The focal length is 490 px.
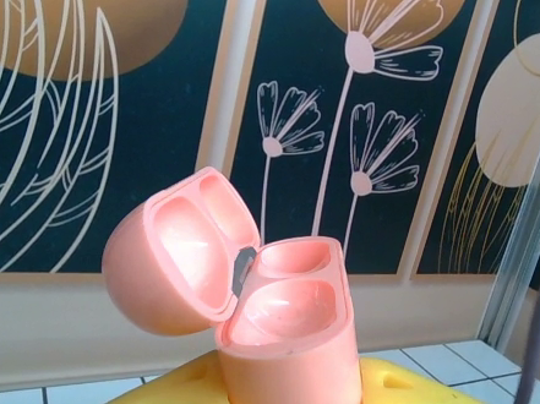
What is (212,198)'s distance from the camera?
10.0 cm

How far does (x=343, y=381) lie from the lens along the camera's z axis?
0.069 m

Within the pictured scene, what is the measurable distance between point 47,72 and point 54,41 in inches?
1.16

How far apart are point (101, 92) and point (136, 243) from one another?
44.3 cm

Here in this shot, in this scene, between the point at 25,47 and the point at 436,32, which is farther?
the point at 436,32

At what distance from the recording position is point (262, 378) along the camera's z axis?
6.6 centimetres

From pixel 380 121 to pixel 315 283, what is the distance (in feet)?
1.916

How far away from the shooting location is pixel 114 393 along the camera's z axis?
20.35 inches

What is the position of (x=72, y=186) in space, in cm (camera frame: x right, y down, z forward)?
(-19.7, -1.5, 49.4)

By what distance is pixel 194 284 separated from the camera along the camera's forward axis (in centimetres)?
7.9

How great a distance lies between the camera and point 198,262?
0.276 ft

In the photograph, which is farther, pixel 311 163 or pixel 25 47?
pixel 311 163

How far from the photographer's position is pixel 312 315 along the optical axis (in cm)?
8.0

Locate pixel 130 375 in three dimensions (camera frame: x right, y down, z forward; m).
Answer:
(-0.159, 0.198, 0.558)

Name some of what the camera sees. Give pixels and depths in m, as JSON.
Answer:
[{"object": "pink charging case", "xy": [287, 375], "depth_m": 0.065}]

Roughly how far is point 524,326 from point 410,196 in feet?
1.222

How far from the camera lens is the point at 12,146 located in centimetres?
46.0
